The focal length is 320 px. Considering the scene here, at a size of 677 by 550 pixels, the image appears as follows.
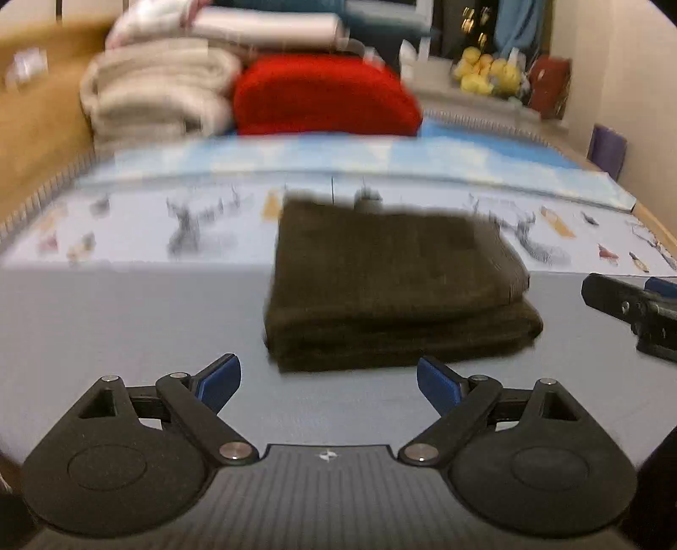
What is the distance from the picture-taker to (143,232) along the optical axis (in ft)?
1.661

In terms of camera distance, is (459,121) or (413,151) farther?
(459,121)

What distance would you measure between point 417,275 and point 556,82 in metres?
1.581

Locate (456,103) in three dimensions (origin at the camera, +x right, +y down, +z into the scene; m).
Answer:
(0.595, -0.843, 1.227)

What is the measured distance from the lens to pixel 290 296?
0.332m

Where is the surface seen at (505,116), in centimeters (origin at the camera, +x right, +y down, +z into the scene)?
(87.8, -83.1, 123.8)

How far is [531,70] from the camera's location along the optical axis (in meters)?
1.182

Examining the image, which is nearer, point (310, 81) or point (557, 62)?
point (310, 81)

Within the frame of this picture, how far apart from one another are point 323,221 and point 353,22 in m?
0.895

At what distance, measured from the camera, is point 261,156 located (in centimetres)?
75.8

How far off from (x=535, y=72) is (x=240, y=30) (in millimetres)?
1497

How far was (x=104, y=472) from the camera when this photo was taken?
1.66 inches

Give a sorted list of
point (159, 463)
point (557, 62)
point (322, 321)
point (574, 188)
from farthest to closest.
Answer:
point (557, 62)
point (574, 188)
point (322, 321)
point (159, 463)

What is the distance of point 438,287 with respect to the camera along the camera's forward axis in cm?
34.2

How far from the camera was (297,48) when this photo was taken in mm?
790

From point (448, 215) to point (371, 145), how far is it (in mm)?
514

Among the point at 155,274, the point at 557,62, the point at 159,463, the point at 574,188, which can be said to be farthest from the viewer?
the point at 557,62

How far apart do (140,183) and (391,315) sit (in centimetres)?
70.8

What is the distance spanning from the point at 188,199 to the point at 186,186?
6.8cm

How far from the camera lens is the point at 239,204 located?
1.897 feet

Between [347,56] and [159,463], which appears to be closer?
[159,463]

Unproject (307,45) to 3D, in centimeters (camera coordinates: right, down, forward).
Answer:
(-7.2, -74.1, 77.8)

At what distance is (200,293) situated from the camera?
1.315ft
